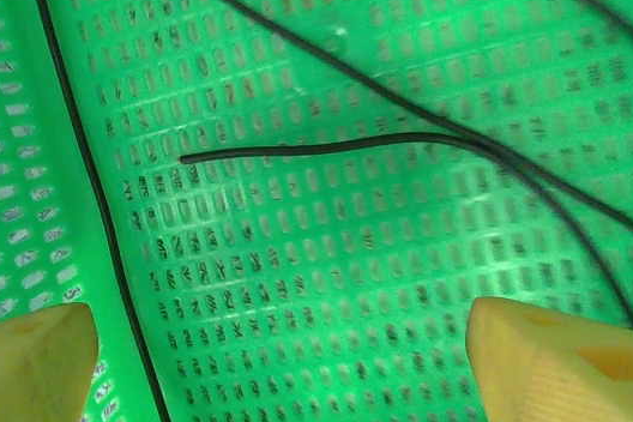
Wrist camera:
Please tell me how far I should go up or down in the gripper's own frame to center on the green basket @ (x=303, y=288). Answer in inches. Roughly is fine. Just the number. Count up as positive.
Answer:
-2
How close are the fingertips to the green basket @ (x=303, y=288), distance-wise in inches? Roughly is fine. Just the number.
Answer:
3
